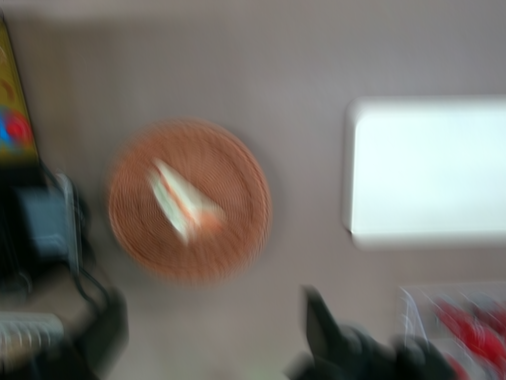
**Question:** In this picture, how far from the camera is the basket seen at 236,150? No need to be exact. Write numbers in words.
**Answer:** Fifty-three centimetres.

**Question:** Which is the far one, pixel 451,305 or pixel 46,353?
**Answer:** Pixel 451,305.

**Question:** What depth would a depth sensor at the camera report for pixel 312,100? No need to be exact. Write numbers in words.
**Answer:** Fifty-seven centimetres.

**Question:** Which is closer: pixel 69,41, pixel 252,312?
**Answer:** Pixel 69,41.

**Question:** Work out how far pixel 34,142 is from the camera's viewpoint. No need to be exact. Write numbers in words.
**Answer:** Fifty-eight centimetres.

